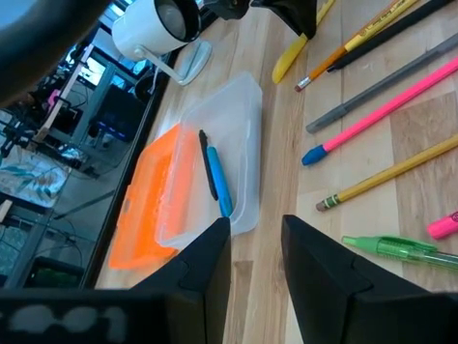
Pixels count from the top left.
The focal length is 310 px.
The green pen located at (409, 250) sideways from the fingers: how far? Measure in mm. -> 101 mm right
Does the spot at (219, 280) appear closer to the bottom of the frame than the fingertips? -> yes
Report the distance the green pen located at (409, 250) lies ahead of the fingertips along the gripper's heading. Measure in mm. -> 71 mm
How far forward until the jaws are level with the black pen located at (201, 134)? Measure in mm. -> 352 mm
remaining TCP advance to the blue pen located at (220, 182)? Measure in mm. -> 242 mm
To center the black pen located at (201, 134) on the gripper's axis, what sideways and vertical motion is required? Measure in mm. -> 53 mm left, 42 mm down
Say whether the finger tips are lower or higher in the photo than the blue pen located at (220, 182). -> lower
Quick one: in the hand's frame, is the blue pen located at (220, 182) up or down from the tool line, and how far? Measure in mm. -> 74 mm down
